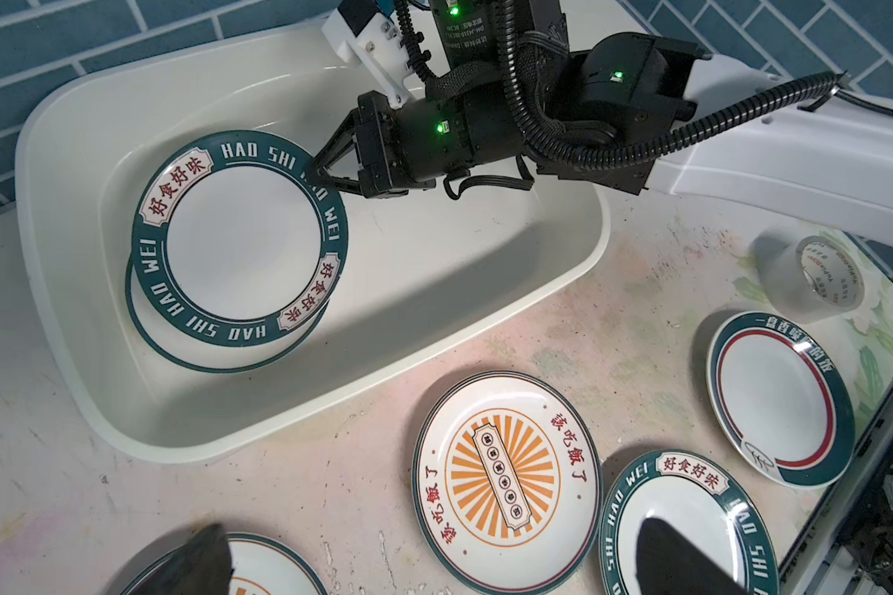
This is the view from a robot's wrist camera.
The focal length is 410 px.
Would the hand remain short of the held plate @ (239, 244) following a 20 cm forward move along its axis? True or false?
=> True.
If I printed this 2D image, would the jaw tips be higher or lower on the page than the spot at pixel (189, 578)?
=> Higher.
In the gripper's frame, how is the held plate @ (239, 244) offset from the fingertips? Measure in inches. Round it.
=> 7 to the left; 2 down; 13 forward
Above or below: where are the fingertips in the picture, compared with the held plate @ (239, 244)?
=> Below.
